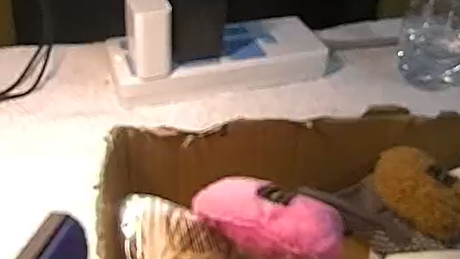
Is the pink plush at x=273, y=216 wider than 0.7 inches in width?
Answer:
Yes
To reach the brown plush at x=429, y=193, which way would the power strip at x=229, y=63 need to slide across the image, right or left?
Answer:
Right
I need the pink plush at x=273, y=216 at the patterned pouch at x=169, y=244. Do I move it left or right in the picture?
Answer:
Left
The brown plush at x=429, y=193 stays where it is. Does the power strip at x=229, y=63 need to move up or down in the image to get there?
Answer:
Down
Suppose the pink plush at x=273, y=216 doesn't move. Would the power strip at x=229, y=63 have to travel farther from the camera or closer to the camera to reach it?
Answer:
Closer
